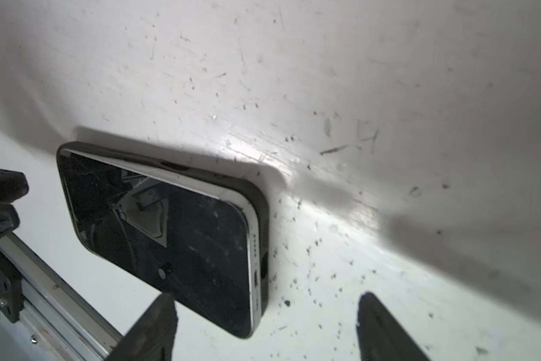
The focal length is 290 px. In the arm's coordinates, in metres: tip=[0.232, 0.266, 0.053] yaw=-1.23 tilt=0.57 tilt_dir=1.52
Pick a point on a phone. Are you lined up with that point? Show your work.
Phone: pixel (163, 232)
Where the gripper would land: (309, 242)
Gap right in the image ≈ -0.073 m
Gap up in the image ≈ -0.008 m, ignoring height (the point only appears above the landing spot because of the viewpoint)
Image right, in the arm's axes = (cos(yaw), sin(yaw)) = (cos(-1.23), sin(-1.23)) = (0.334, -0.942)
Image up, in the arm's axes = (-sin(yaw), cos(yaw)) = (0.942, 0.334)
Move = gap right × image right + gap up × image up = -0.073 × (0.334, -0.942) + (-0.008) × (0.942, 0.334) = (-0.032, 0.066) m
Goal = tip + move = (0.232, 0.266) + (-0.032, 0.066) = (0.200, 0.332) m
Distance to move = √((-0.032)² + 0.066²) = 0.073 m
Lined up (within 0.02 m)? 0.073 ≥ 0.02, so no
